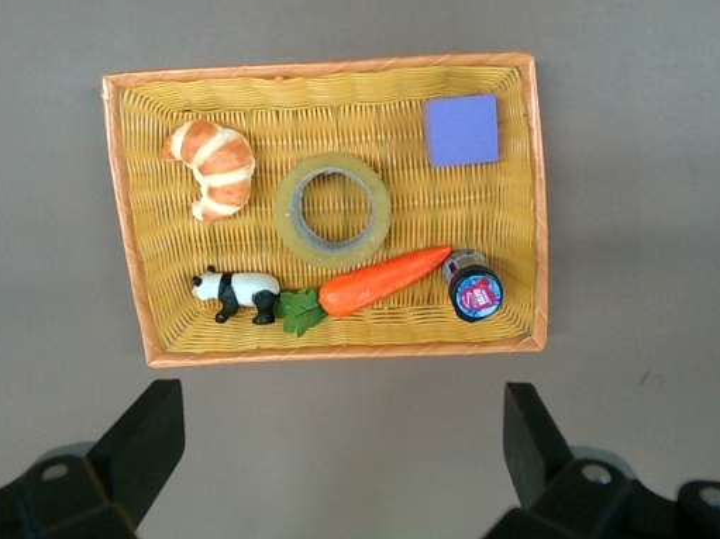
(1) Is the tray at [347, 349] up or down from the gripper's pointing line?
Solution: Down
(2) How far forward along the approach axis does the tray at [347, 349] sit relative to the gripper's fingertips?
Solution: 0.356 m
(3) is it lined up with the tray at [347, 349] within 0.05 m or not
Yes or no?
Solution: No
